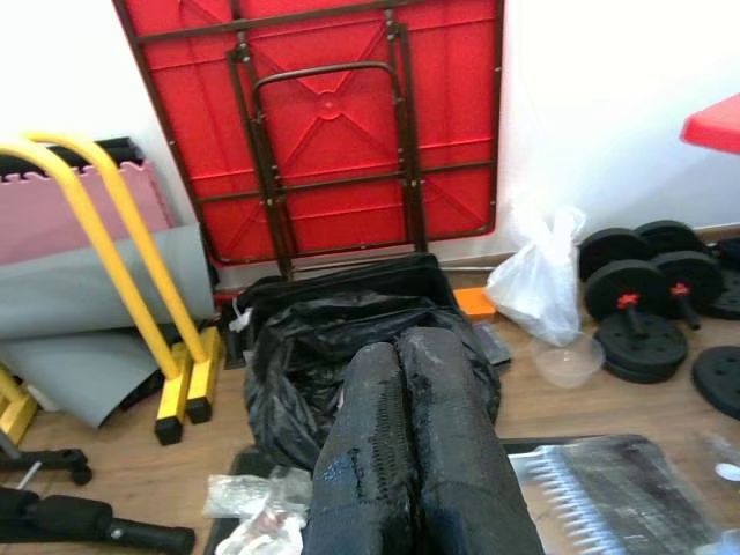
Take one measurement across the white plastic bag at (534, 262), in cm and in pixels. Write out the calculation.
Physical size ≈ 33.4 cm
Endpoints: (531, 333), (537, 214)
Size in the image = √((537 - 531)² + (333 - 214)²) = 119 px
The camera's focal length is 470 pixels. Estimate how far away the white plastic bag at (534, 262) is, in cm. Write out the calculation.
Depth = focal length · physical size / size in the image = 470 · 33.4 / 119 = 131.9 cm
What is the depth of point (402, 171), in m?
1.277
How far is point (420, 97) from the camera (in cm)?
119.8
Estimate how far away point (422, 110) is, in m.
1.215
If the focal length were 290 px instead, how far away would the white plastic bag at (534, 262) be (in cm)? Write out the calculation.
Depth = focal length · physical size / size in the image = 290 · 33.4 / 119 = 81.4 cm
